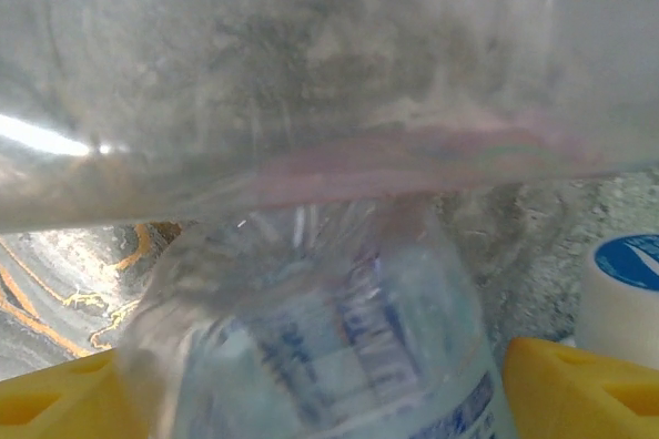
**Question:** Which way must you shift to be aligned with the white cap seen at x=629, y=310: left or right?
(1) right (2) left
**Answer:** 1

